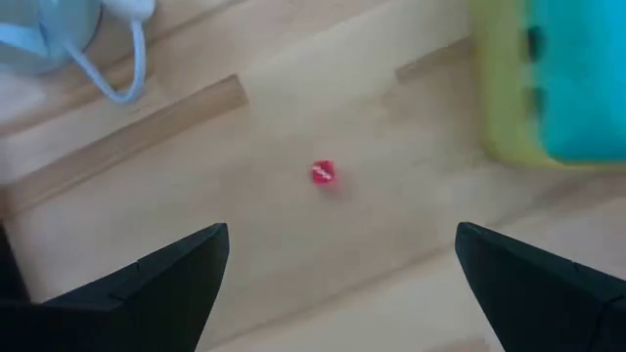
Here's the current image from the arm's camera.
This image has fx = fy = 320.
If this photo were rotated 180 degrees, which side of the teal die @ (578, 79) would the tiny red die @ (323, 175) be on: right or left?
right

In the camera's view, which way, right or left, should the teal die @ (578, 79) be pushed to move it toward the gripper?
left

